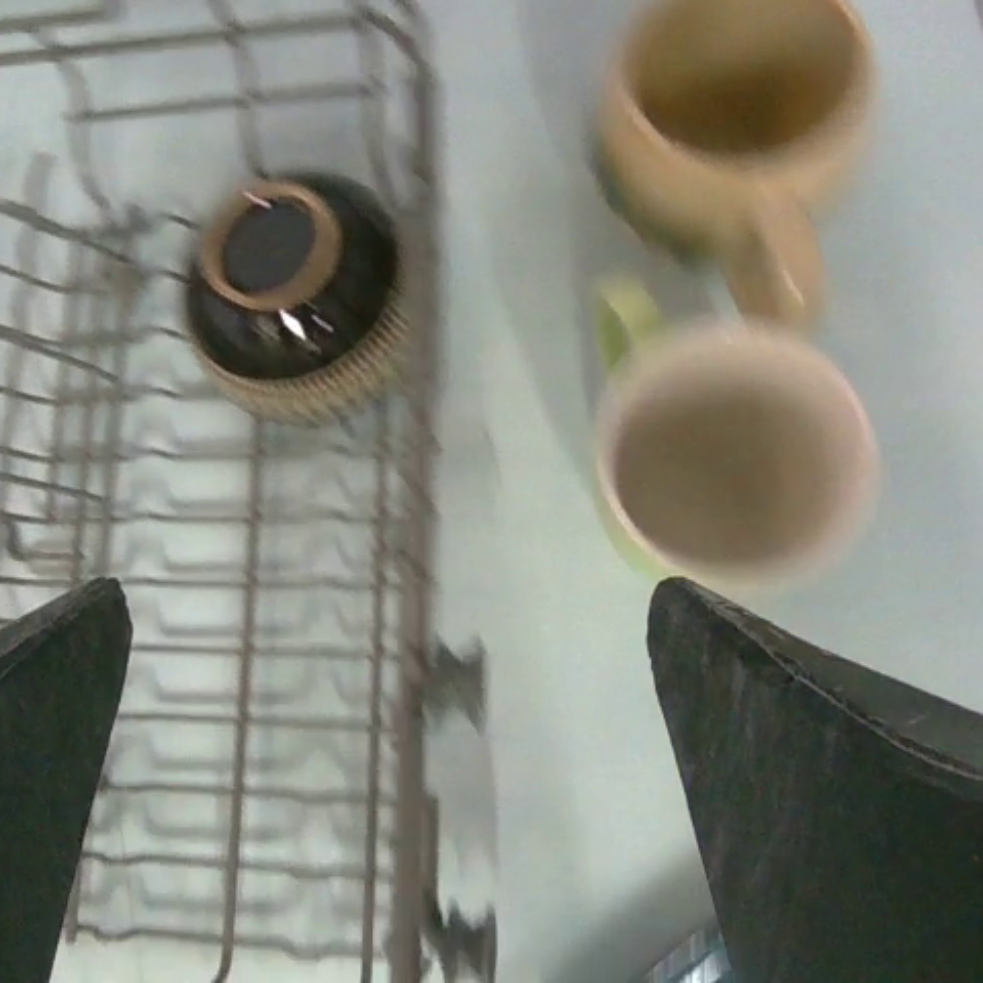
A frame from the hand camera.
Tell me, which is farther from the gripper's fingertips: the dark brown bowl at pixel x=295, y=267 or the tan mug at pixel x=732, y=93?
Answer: tan mug
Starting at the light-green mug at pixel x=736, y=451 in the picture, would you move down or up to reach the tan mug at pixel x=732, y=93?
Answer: up
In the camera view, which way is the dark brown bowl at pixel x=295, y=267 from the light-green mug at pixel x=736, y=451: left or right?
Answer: left
